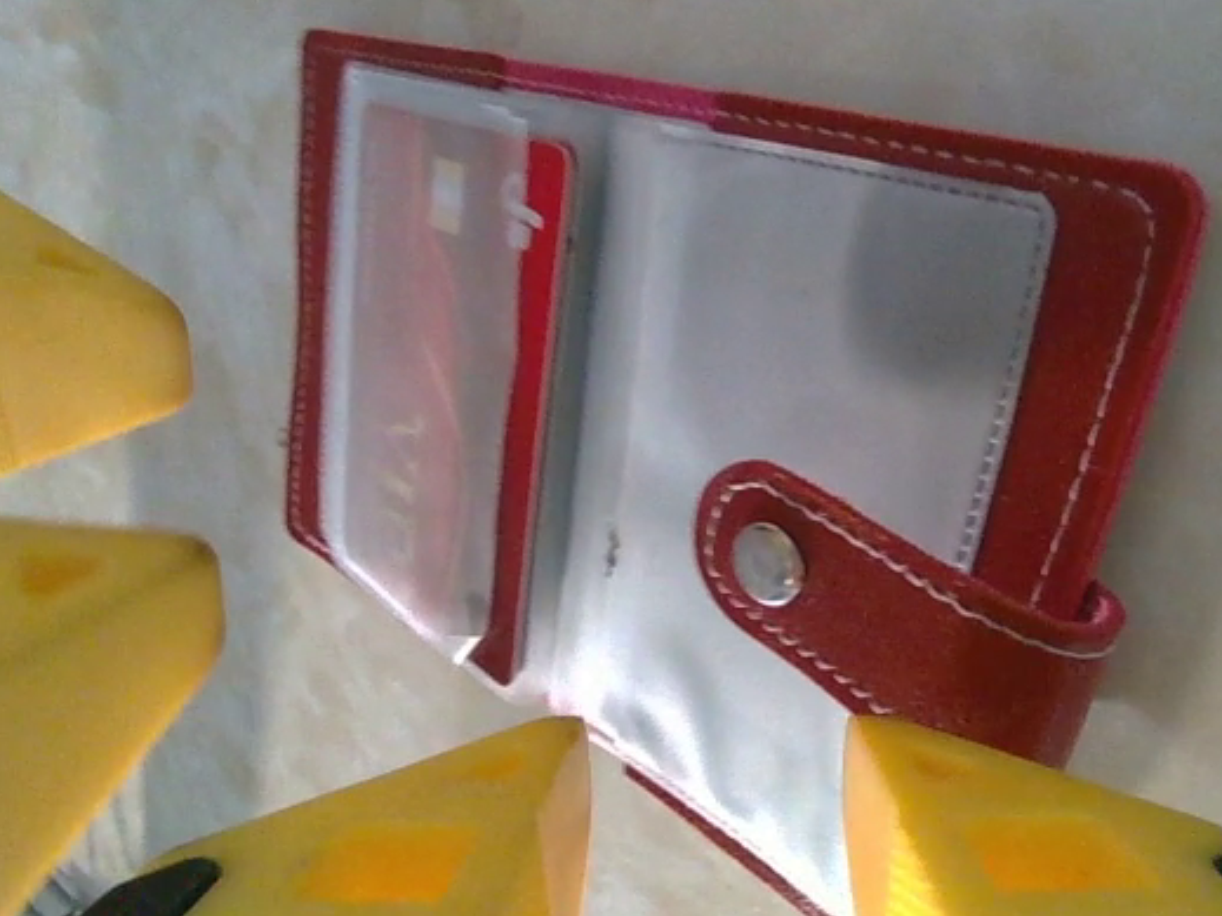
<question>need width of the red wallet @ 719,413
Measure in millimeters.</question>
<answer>101 millimeters</answer>
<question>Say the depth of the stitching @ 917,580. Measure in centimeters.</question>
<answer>9.3 centimeters</answer>
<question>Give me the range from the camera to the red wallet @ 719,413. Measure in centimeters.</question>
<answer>12.5 centimeters</answer>
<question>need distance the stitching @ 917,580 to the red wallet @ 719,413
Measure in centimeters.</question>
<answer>4.1 centimeters</answer>
